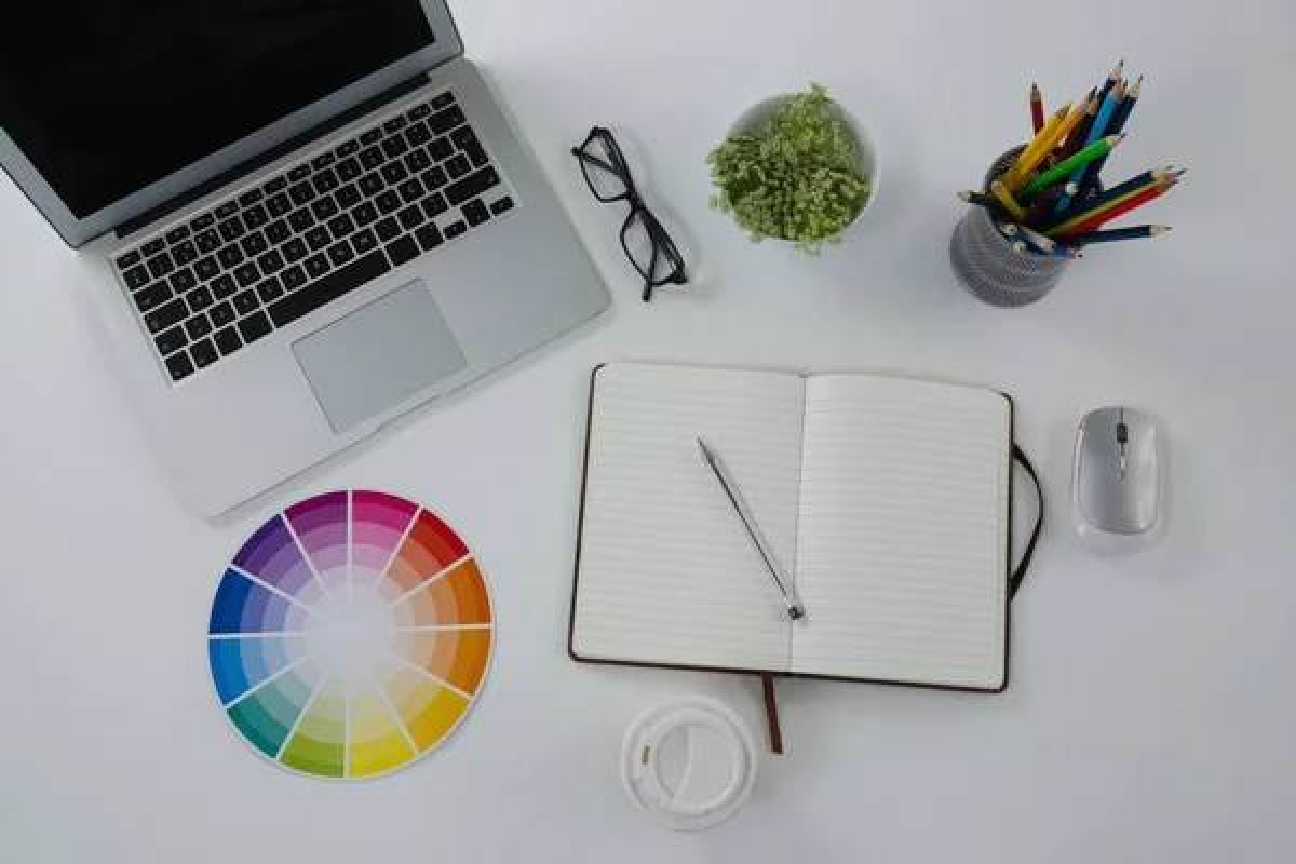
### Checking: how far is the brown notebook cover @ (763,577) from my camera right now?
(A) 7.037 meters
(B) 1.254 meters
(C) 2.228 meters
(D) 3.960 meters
(B) 1.254 meters

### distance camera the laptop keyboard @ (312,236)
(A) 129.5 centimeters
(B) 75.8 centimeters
(A) 129.5 centimeters

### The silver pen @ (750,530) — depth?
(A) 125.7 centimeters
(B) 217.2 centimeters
(A) 125.7 centimeters

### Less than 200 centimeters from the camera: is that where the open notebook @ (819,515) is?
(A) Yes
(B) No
(A) Yes

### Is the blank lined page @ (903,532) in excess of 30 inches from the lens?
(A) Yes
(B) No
(A) Yes

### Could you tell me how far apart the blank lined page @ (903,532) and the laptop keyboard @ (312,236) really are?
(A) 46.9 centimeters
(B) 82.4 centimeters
(A) 46.9 centimeters

